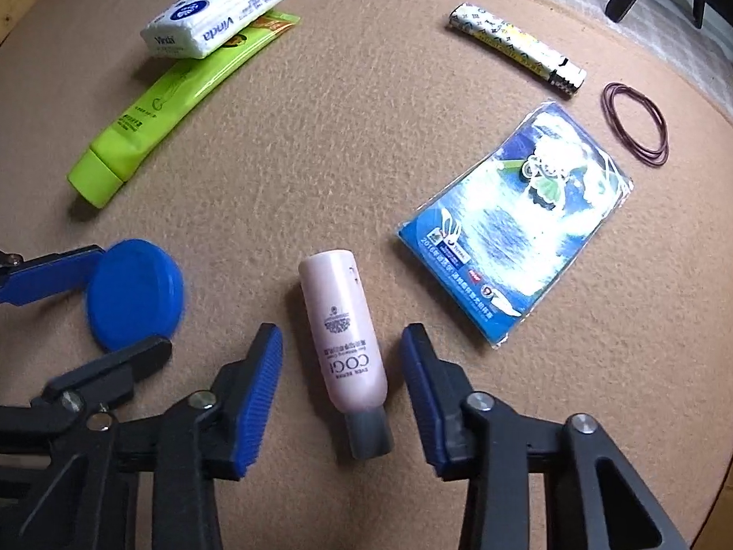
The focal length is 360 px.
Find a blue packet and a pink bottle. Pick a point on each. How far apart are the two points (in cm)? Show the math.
Blue packet: at (517, 222), depth ≈ 12.9 cm
Pink bottle: at (344, 332), depth ≈ 11.2 cm
Difference across the image ≈ 7.8 cm
Depth difference = 12.9 - 11.2 = 1.7 cm
Total distance = sqrt(difference across the image^2 + depth difference^2) = sqrt(7.8^2 + 1.7^2) = 8.0 cm
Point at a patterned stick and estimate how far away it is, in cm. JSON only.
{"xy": [514, 49], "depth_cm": 15.5}
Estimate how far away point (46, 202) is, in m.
0.169
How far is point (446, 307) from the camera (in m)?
0.129
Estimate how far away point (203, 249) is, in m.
0.147
